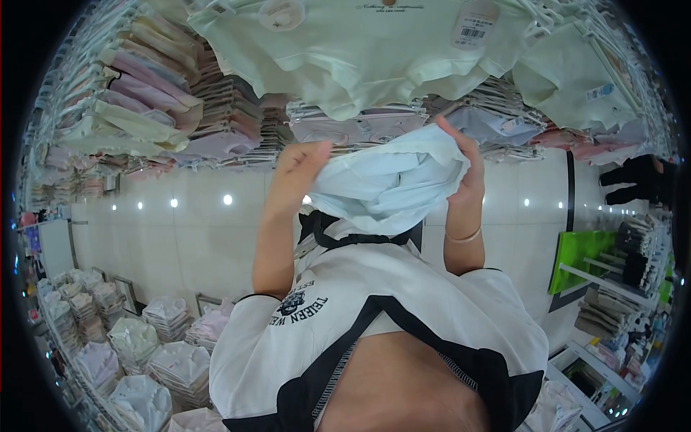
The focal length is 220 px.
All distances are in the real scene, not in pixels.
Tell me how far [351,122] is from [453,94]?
0.821 ft

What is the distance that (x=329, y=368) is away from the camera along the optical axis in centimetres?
15.3

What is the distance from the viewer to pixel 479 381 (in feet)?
0.400

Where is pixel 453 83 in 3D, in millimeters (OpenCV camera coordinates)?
(119, -162, 207)

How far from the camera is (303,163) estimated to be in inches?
7.80

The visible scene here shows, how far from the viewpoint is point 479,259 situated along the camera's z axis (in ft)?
1.009

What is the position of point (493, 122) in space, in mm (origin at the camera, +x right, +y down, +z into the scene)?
(352, -244, 434)

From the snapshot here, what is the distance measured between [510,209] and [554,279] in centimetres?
100.9

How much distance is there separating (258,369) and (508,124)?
0.691m

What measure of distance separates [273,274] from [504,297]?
12.64 inches

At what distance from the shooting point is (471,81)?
0.662ft

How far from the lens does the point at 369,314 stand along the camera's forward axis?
200 mm

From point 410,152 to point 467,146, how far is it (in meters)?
0.063

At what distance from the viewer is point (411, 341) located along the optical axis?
0.184 metres

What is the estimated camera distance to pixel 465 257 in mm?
301

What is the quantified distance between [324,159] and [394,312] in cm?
15.9

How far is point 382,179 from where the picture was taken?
0.770 feet

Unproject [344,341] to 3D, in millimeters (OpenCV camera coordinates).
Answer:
(-8, 109, 177)
